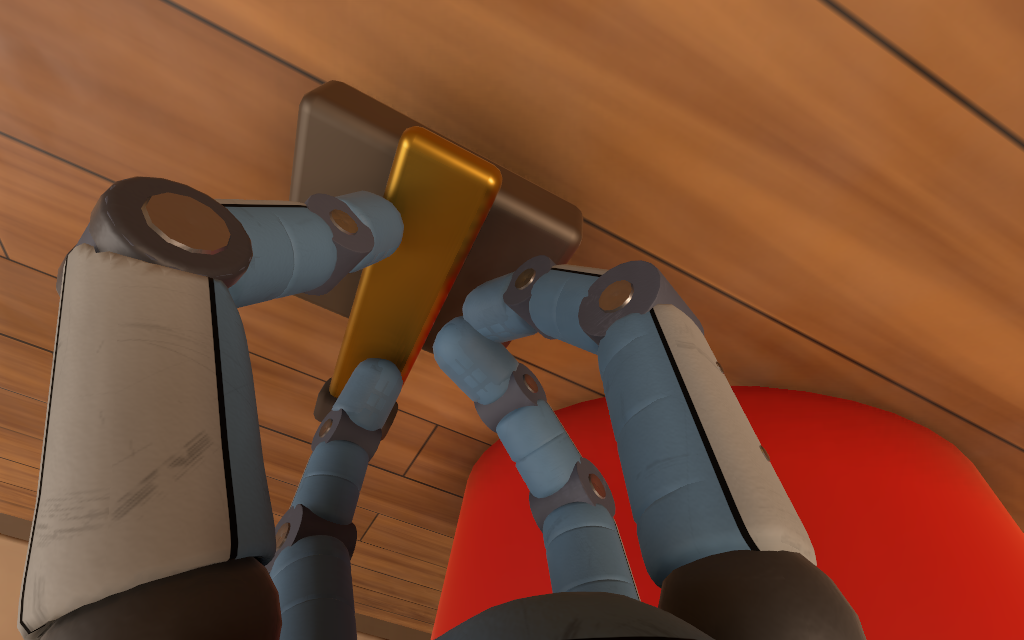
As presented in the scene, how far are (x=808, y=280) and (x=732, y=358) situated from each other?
51 millimetres

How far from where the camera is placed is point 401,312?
0.466ft

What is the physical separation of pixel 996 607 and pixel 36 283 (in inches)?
18.92

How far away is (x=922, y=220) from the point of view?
15.4cm

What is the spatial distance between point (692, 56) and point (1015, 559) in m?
0.241

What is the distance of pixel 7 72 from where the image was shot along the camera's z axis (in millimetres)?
166

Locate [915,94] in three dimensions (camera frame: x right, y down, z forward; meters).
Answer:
(0.123, -0.069, 0.129)

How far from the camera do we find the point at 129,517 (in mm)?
38

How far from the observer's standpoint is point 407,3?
0.132 m

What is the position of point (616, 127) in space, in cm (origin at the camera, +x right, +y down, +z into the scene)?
(3.6, -6.7, 14.8)

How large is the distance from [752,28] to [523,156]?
0.078m

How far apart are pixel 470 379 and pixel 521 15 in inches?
4.39

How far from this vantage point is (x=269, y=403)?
0.301 metres

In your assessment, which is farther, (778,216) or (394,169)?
(778,216)

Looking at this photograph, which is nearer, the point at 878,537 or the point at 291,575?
the point at 291,575

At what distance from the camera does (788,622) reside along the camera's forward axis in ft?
0.125

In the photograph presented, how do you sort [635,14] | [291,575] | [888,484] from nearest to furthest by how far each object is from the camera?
[291,575] → [635,14] → [888,484]

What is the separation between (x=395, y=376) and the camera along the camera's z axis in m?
0.151

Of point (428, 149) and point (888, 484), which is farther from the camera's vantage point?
point (888, 484)

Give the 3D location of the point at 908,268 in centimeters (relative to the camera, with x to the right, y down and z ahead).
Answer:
(15.6, -2.0, 16.7)

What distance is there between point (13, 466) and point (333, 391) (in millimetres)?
561

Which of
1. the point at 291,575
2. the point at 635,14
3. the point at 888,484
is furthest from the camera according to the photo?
the point at 888,484

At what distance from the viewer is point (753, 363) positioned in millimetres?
211
